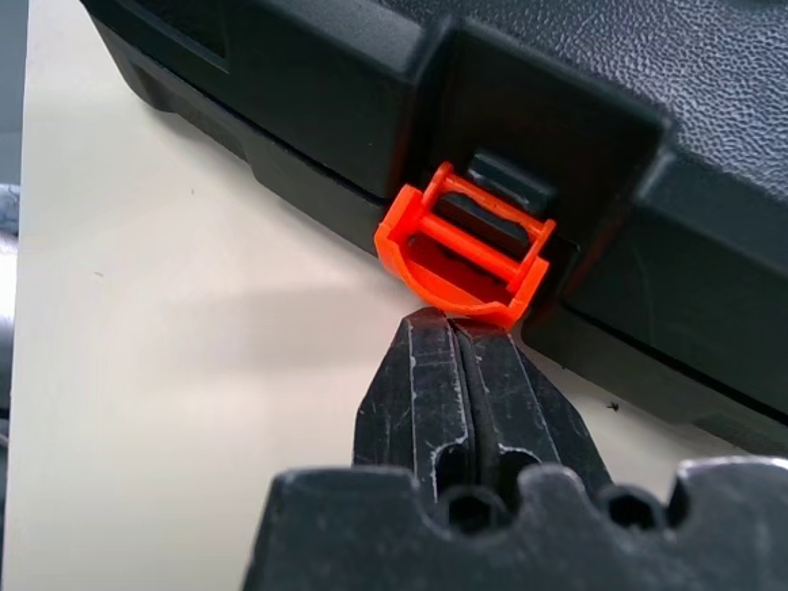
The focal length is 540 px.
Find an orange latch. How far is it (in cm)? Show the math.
Location: (464, 256)
Edge pixels: (390, 207), (538, 288)
Span in the image = sqrt((538 - 390)**2 + (288 - 207)**2) = 169 px
True span ~ 2.9 cm
Distance from the camera = focal length * true span / span in the image = 540 * 2.9 / 169 = 9.3 cm
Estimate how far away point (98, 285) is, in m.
0.126
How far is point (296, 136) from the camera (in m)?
0.105
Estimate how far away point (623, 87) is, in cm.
7.4
